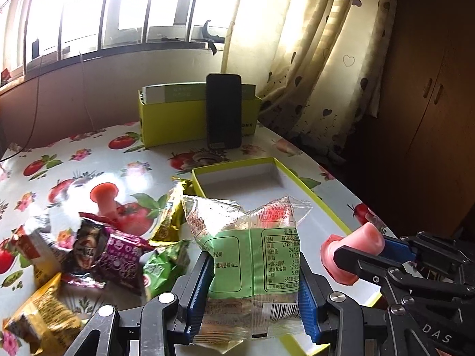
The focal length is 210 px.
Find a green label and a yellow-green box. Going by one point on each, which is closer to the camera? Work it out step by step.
Green label: pixel (257, 261), depth ≈ 9.0 cm
Yellow-green box: pixel (175, 120), depth ≈ 38.3 cm
Comparison: 9.0 < 38.3
Closer: green label
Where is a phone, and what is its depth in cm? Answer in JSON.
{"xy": [223, 88], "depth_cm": 37.4}
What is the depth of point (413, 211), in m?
0.740
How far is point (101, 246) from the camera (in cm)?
18.9
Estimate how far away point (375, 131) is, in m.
0.819
